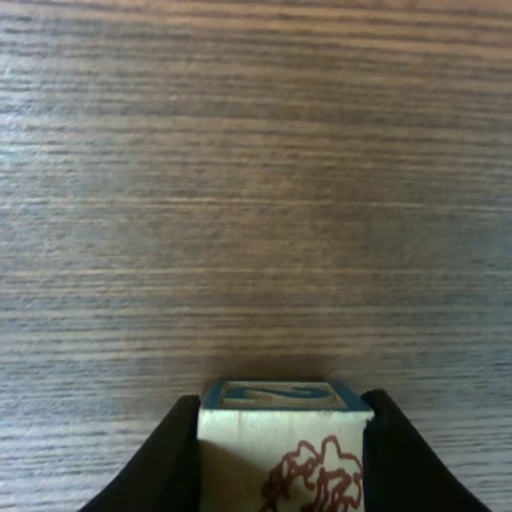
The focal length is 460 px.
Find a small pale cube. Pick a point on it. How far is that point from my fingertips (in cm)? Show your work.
Where the fingertips would meet: pixel (281, 420), depth ≈ 9.5 cm
Small pale cube: pixel (280, 427), depth ≈ 7.5 cm
Forward = object depth − fingertip depth = 7.5 − 9.5 = -2.0 cm
Right of the fingertips ≈ 0.0 cm
Down from the fingertips ≈ -0.6 cm
Total distance = √(forward² + right² + down²) = √((-2.0)² + 0.0² + (-0.6)²) = 2.1 cm
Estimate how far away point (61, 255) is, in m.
0.095
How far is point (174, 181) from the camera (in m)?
0.095
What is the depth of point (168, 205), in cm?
9.5
